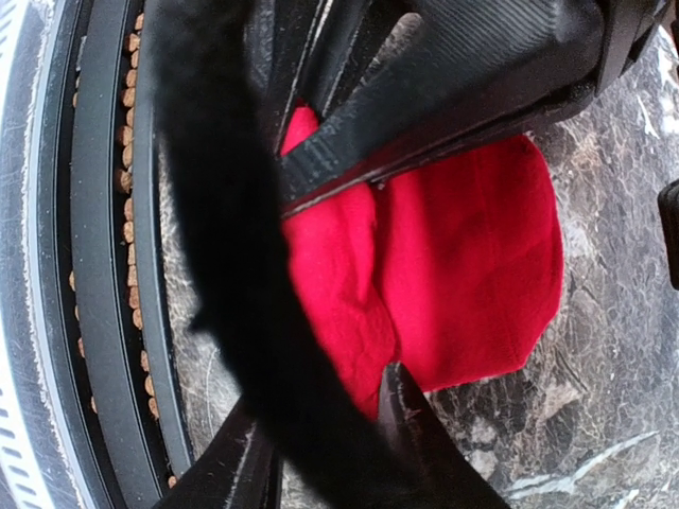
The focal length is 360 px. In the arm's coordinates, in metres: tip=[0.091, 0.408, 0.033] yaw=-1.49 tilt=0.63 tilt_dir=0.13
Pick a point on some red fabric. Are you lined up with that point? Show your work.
Red fabric: pixel (432, 270)
Spot straight below the gripper: (334, 380)
Error right in the image ≈ 0.026 m
Error up in the image ≈ 0.026 m
Image right, in the arm's axes = (cos(yaw), sin(yaw)) = (cos(-1.49), sin(-1.49)) = (0.081, -0.997)
Image up, in the arm's axes = (-sin(yaw), cos(yaw)) = (0.997, 0.081)
Move = error right × image right + error up × image up = 0.026 × (0.081, -0.997) + 0.026 × (0.997, 0.081) = (0.028, -0.024) m
Goal = tip + move = (0.091, 0.408) + (0.028, -0.024) = (0.119, 0.384) m
Length of the move = √(0.028² + (-0.024)²) = 0.037 m
Lined up (within 0.02 m)? 0.037 ≥ 0.02, so no
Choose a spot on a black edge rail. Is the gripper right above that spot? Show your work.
Black edge rail: pixel (111, 341)
Spot straight below the gripper: (334, 380)
Error right in the image ≈ -0.078 m
Error up in the image ≈ 0.000 m
Image right, in the arm's axes = (cos(yaw), sin(yaw)) = (cos(-1.49), sin(-1.49)) = (0.081, -0.997)
Image up, in the arm's axes = (-sin(yaw), cos(yaw)) = (0.997, 0.081)
Move = error right × image right + error up × image up = -0.078 × (0.081, -0.997) + 0.000 × (0.997, 0.081) = (-0.006, 0.078) m
Goal = tip + move = (0.091, 0.408) + (-0.006, 0.078) = (0.085, 0.486) m
Length of the move = √((-0.006)² + 0.078²) = 0.078 m
Lined up (within 0.02 m)? 0.078 ≥ 0.02, so no
